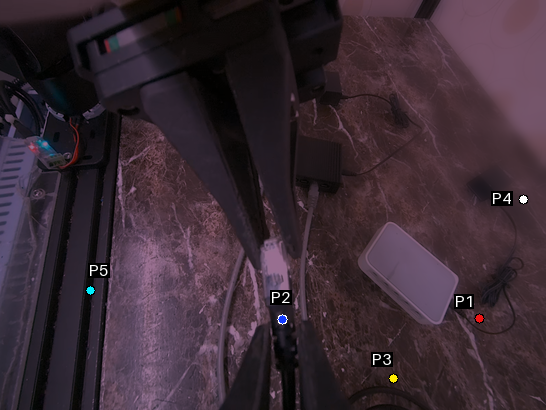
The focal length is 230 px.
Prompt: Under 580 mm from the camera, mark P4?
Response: Yep

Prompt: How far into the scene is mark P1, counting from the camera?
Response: About 273 mm.

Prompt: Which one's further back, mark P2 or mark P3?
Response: Mark P3 lies farther out.

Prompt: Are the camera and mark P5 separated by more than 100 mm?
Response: Yep

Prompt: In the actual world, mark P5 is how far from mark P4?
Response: 622 mm or so.

